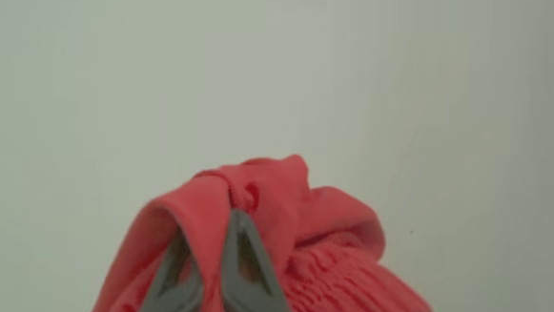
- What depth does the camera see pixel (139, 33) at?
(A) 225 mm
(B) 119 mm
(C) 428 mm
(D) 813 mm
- (C)
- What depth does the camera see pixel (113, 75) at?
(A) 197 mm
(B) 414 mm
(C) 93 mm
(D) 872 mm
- (B)
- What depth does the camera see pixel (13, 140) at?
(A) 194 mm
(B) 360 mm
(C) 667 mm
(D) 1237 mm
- (B)
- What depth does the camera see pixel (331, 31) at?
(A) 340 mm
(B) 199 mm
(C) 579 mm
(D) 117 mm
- (C)
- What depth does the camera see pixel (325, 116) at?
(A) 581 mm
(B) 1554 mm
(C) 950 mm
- (A)
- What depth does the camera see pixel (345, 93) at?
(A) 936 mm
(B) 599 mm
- (B)
